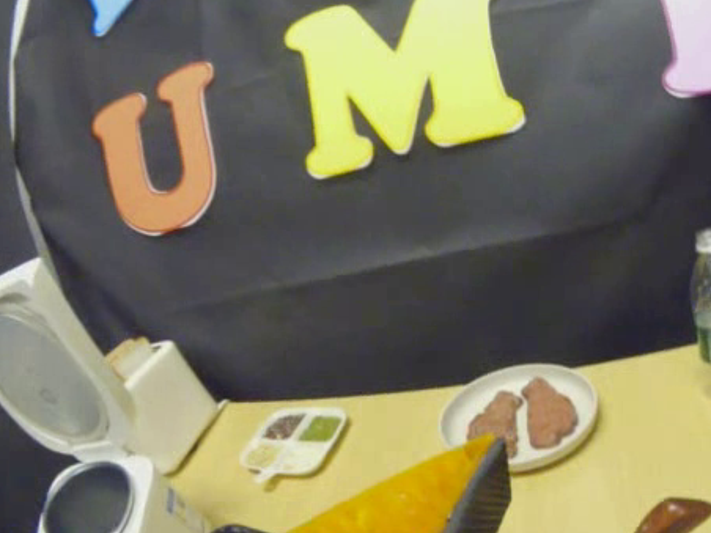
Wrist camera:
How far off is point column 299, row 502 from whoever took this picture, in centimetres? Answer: 59.4cm
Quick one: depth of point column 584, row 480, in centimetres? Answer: 43.4cm
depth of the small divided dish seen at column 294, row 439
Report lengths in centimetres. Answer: 72.1cm
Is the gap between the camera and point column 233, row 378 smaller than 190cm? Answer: Yes
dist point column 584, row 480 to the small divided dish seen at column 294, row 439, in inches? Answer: 17.0in
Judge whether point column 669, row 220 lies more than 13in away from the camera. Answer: Yes
